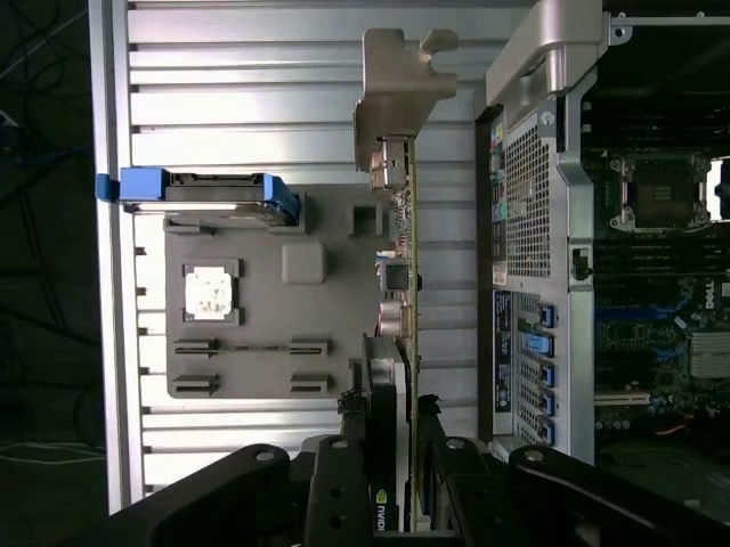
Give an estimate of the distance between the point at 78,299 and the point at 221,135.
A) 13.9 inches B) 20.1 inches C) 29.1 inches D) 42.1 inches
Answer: D)
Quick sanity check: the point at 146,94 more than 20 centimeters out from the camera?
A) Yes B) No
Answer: A)
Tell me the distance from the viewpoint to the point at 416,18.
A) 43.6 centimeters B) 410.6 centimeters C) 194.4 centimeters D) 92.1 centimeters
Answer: A)
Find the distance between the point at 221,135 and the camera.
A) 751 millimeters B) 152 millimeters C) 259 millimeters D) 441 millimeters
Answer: D)
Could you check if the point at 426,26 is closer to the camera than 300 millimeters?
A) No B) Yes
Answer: A)
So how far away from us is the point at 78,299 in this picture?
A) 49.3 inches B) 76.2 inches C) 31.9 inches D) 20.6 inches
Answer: A)
